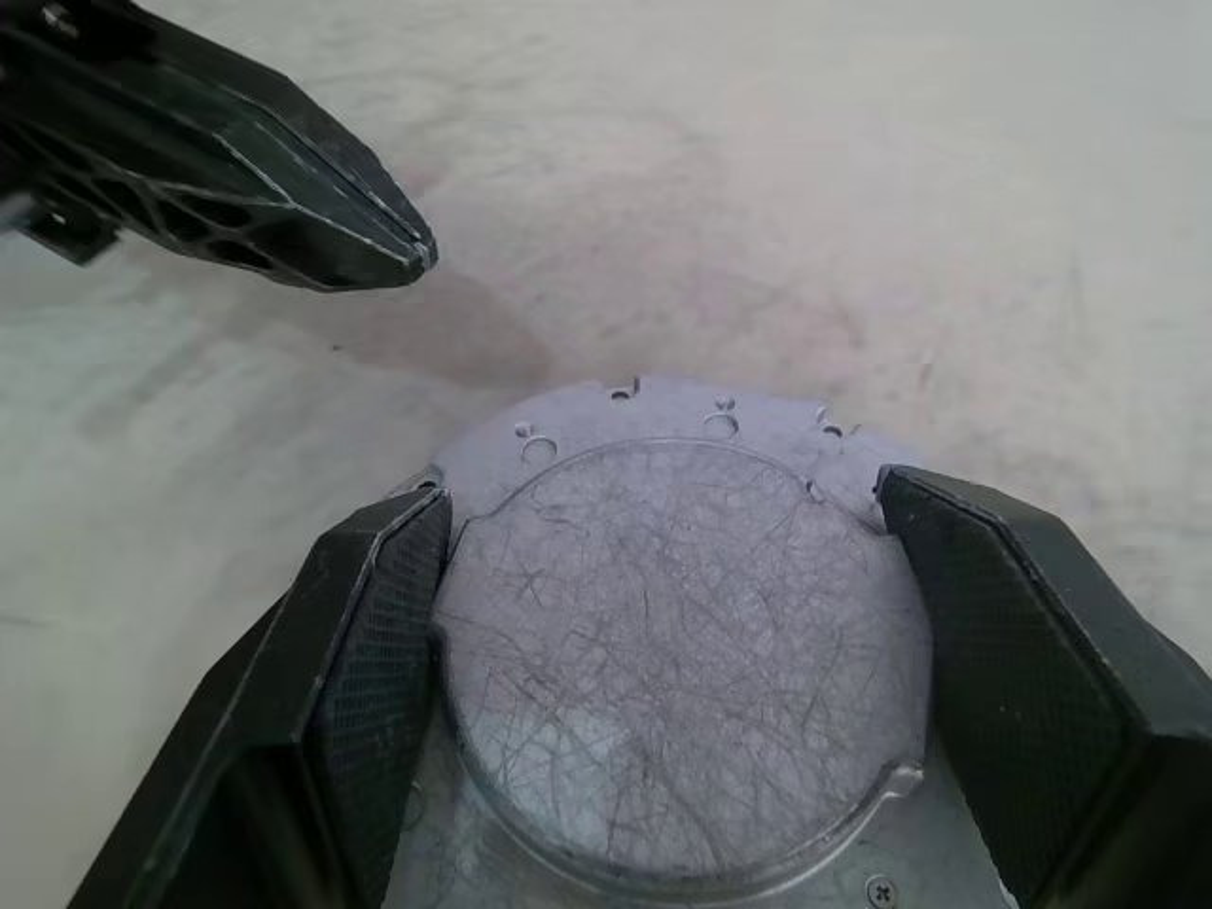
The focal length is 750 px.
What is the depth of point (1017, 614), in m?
0.069
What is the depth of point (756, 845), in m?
0.074
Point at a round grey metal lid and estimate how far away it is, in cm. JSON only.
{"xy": [684, 623], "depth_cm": 8.8}
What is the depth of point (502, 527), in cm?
9.9
